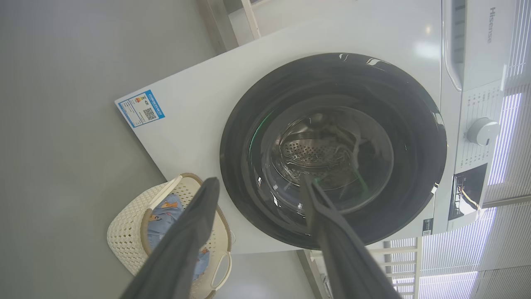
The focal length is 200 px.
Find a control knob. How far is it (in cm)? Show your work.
Position in the image: (481, 131)
Edges: (479, 145), (488, 118)
Apparent size = sqrt((488 - 479)^2 + (145 - 118)^2) = 28 px
Real size: about 5.5 cm
Distance from the camera = focal length * real size / apparent size = 200 * 5.5 / 28 = 39.3 cm
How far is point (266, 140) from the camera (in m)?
0.484
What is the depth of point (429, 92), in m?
0.374
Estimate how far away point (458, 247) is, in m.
1.761
